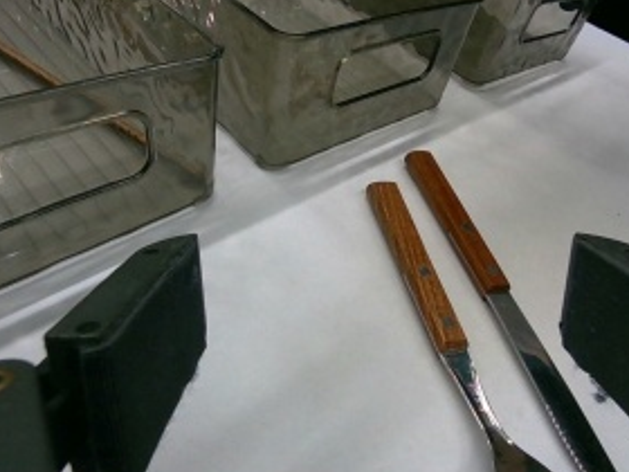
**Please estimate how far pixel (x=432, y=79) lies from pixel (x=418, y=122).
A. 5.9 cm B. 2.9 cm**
B

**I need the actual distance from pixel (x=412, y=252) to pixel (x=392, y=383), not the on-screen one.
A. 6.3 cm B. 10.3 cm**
A

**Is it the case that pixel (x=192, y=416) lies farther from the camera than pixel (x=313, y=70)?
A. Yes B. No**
B

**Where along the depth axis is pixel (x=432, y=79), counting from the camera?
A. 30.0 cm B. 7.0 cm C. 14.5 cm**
A

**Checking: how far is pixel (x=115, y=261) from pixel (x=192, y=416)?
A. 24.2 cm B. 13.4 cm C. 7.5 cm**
C

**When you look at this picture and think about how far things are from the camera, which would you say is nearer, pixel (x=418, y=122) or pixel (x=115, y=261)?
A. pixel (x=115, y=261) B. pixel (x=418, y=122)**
A

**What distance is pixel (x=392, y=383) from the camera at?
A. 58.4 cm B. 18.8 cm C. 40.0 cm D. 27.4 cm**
B

